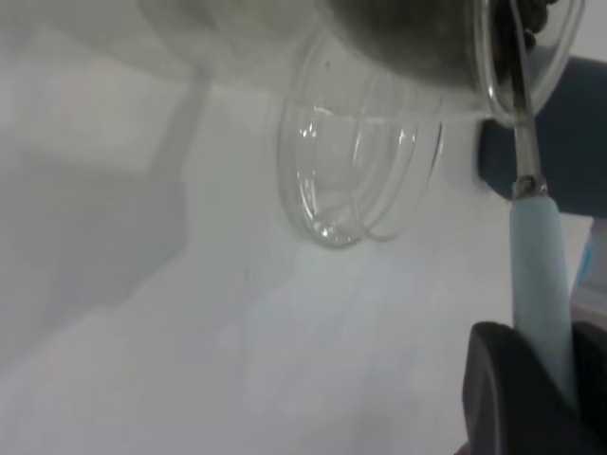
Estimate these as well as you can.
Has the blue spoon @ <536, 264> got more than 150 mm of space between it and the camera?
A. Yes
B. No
B

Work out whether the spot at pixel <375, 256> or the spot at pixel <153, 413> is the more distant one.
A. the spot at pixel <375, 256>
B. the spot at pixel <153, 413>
A

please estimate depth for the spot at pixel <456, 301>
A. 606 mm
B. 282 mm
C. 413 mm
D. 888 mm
C

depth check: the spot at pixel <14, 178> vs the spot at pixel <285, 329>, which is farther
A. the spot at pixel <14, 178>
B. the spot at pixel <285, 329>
B

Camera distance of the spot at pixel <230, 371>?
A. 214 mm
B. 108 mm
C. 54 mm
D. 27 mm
A

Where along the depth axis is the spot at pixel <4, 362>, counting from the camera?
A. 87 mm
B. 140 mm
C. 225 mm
B

